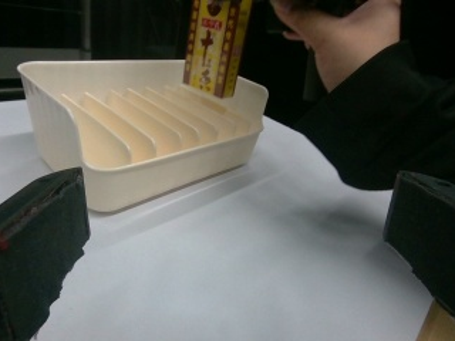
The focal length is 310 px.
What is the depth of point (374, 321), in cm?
22.0
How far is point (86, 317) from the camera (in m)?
0.184
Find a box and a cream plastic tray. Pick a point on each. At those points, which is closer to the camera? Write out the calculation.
Box: pixel (219, 22), depth ≈ 31.0 cm
Cream plastic tray: pixel (127, 124), depth ≈ 27.9 cm
Comparison: 27.9 < 31.0
Closer: cream plastic tray
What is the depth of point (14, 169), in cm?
29.4
